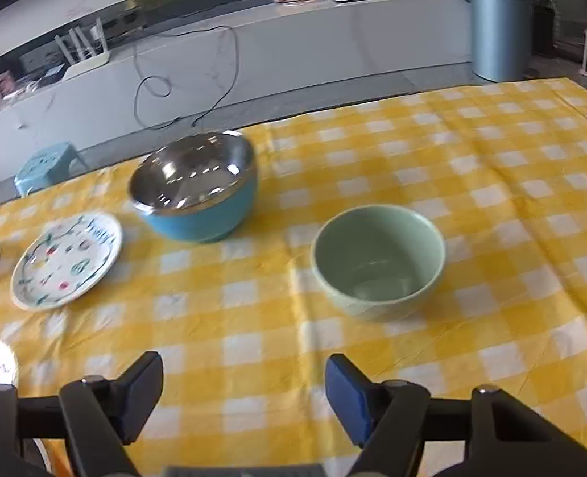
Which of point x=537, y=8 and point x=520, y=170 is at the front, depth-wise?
Point x=520, y=170
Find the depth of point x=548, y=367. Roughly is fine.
26 centimeters
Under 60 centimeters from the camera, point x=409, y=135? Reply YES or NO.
YES
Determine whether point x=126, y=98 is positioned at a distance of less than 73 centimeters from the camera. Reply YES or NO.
NO
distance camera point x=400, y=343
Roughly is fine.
30 centimeters
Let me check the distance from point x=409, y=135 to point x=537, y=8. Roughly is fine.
154 centimeters
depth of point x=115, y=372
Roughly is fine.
32 centimeters
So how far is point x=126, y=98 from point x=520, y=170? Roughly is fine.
141 centimeters
